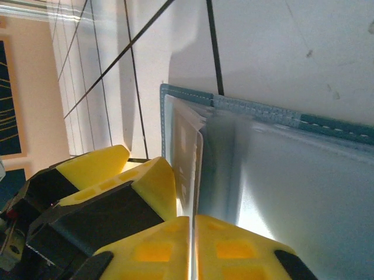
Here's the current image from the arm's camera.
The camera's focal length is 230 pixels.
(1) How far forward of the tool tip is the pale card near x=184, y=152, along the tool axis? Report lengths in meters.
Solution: about 0.041 m
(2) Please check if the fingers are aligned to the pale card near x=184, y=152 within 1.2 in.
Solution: yes
